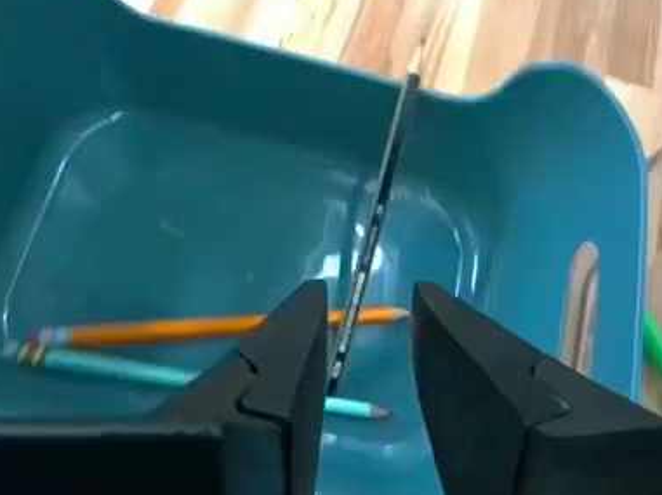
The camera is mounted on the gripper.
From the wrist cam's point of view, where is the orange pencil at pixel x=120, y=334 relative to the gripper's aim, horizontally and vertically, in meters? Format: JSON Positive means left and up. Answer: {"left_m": 0.115, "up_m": -0.099}
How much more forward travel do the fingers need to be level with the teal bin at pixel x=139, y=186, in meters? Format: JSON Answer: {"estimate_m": 0.198}
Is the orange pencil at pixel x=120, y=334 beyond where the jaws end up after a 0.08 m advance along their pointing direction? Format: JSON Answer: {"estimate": true}
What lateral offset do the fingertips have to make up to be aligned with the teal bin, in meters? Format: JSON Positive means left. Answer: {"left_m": 0.113}
